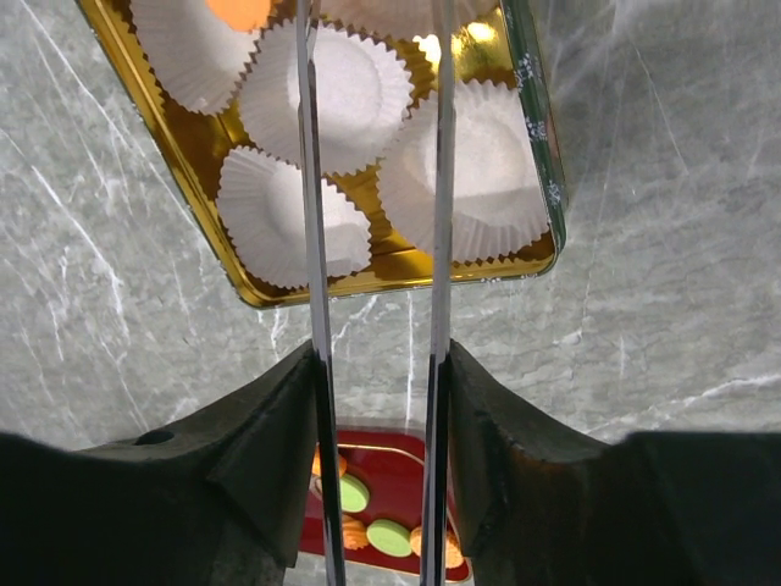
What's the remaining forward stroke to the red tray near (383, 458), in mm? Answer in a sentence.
Along the gripper's pointing direction, the red tray near (383, 458) lies ahead of the fingertips by 59mm.
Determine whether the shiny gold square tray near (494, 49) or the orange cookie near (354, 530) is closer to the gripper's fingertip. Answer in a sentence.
The hand is nearer to either the shiny gold square tray near (494, 49) or the orange cookie near (354, 530), and that one is the shiny gold square tray.
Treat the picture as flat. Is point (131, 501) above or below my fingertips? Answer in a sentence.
Point (131, 501) appears below the fingertips in the picture.
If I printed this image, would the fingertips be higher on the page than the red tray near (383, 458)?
Yes.
